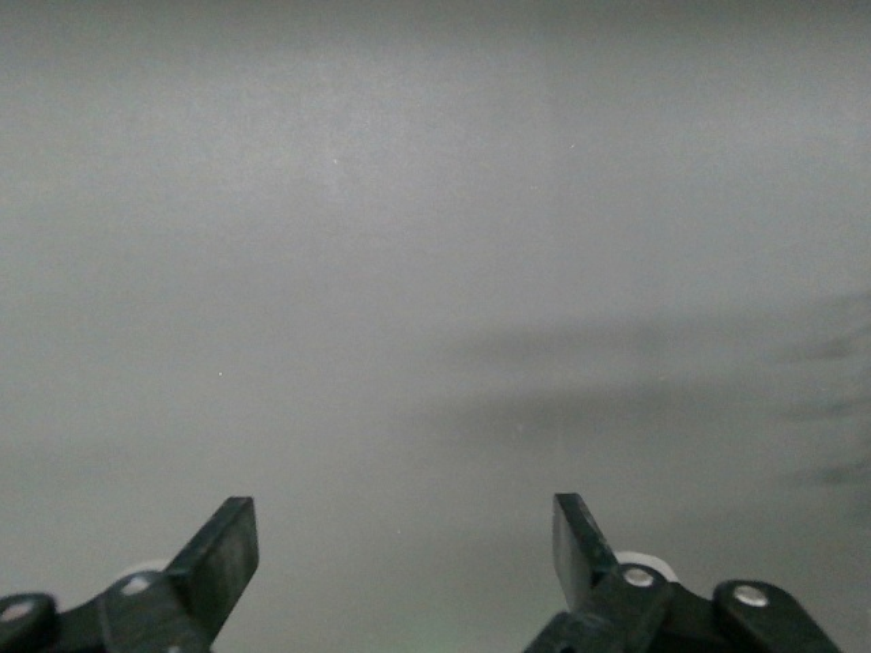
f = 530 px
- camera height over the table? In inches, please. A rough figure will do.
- It's 21 inches up.
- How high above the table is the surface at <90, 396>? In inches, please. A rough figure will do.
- Its height is 0 inches.
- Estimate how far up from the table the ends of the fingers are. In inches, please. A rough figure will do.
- The tips are 15 inches up.
